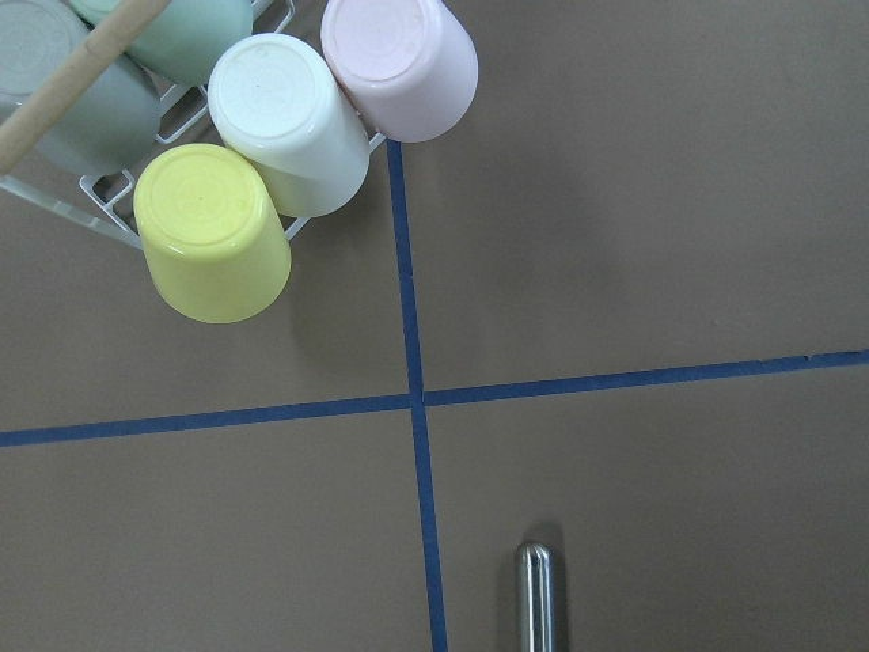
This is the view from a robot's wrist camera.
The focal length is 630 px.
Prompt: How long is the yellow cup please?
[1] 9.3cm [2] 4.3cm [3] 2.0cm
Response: 1

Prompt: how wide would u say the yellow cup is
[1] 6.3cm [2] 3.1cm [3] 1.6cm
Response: 1

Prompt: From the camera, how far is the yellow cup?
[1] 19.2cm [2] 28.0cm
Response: 2

